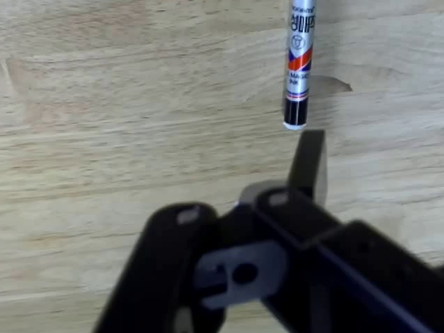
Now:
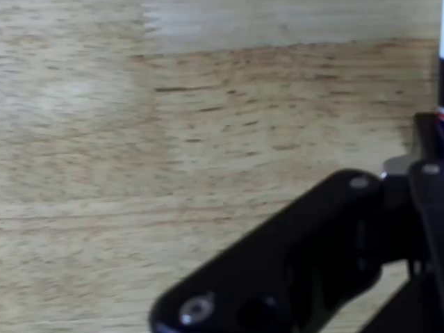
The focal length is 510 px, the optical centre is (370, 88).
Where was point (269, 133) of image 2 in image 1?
[202, 5]
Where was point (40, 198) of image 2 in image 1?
[76, 48]
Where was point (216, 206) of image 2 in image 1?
[177, 48]
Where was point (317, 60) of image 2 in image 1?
out of view
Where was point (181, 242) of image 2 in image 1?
[158, 70]
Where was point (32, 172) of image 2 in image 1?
[70, 34]
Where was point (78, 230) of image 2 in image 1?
[99, 66]
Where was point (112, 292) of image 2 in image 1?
[121, 102]
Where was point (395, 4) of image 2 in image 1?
out of view
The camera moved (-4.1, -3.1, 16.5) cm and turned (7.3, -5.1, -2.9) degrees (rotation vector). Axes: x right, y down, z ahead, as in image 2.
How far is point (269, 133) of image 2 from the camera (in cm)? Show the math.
Match in image 1: (202, 5)
Lens distortion: small
Corrected for the turn = (202, 5) rotated by (-7.3, 5.1, 2.9) degrees = (255, 65)
Parallax in y = 65 - 133 = -68 px
Pixels from centre = 65 - 88 = -23 px
Depth = (focal length * move down - pixels from centre * move ahead) / parallax = (510 * (-3.1) - (-23) * 16.5) / (-68) = (-1581 - (-379.5)) / (-68) = -1201.5 / (-68) = 17.7 cm
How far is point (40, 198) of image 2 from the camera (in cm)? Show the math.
Match in image 1: (76, 48)
Lens distortion: small
Corrected for the turn = (76, 48) rotated by (-7.3, 5.1, 2.9) degrees = (135, 100)
Parallax in y = 100 - 198 = -98 px
Pixels from centre = 100 - 88 = 12 px
Depth = (focal length * move down - pixels from centre * move ahead) / parallax = (510 * (-3.1) - 12 * 16.5) / (-98) = (-1581 - 198) / (-98) = -1779 / (-98) = 18.2 cm
